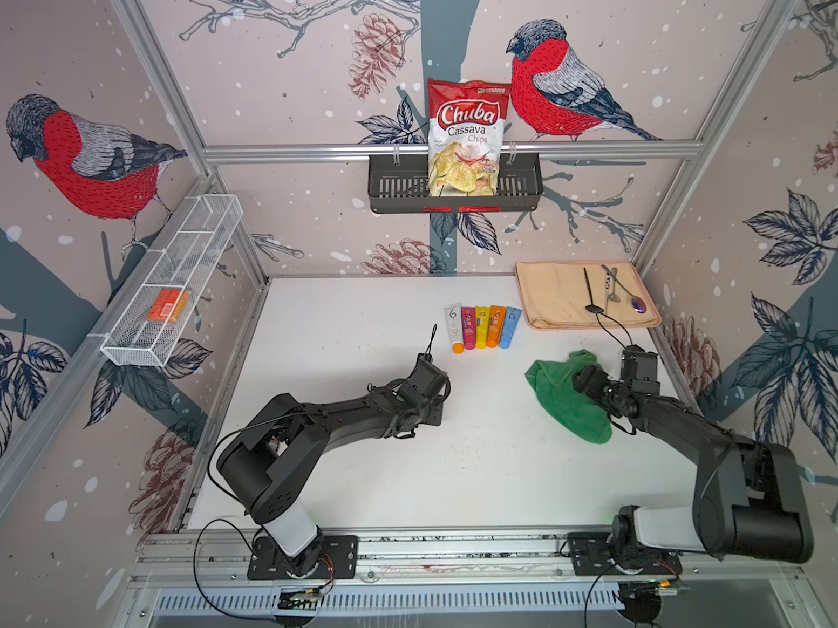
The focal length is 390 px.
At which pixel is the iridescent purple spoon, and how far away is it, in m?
(639, 306), 1.147 m
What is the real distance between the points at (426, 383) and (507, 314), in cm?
47.7
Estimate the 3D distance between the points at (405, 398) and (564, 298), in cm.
65.9
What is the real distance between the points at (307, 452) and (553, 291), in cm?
92.2
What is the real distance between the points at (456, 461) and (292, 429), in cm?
47.0
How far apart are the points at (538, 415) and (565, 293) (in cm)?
41.2
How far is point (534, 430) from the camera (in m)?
0.91
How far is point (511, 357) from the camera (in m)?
1.05
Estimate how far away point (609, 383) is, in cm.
83.1
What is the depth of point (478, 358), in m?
1.04
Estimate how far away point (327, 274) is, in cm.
127.4
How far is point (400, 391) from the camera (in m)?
0.73
